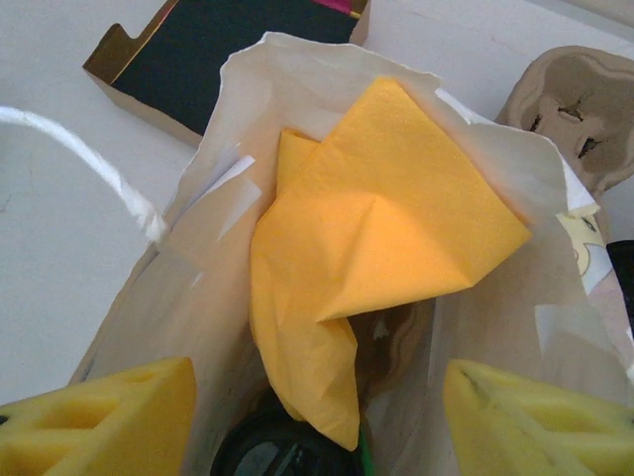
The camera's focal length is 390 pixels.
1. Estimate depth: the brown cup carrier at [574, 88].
About 32.5 cm.
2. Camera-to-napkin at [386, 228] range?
About 15.4 cm.
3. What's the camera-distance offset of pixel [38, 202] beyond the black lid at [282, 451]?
About 18.4 cm.
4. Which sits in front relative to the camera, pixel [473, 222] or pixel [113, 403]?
Pixel [113, 403].
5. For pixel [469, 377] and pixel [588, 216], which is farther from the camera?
Pixel [588, 216].
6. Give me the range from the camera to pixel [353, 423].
About 21.1 cm.
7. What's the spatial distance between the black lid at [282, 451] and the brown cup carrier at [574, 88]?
About 35.7 cm.
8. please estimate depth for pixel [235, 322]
About 22.0 cm.
